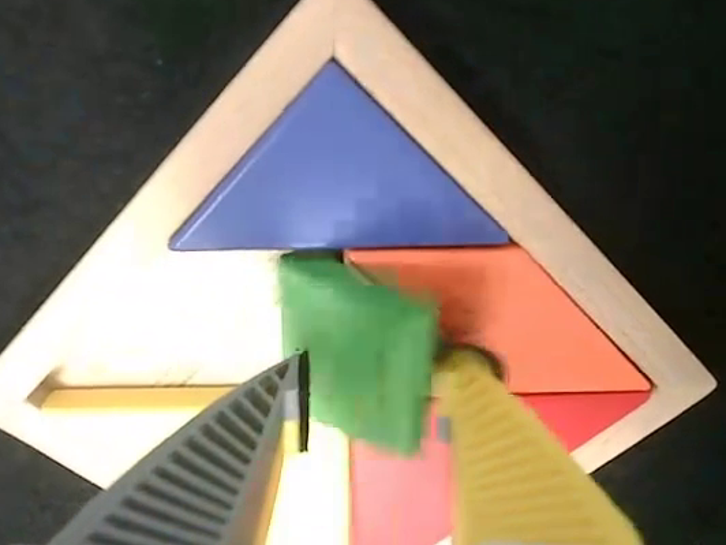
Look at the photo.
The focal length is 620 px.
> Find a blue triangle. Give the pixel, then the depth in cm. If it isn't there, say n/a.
column 336, row 168, 11.4 centimeters
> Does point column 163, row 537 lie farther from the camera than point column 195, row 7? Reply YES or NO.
NO.
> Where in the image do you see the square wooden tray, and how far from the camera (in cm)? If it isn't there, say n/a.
column 517, row 202, 11.9 centimeters
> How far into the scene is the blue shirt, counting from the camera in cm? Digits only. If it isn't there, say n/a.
n/a
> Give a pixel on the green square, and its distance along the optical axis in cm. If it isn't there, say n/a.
column 359, row 350, 11.5 centimeters
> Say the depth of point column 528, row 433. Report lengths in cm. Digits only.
10.2
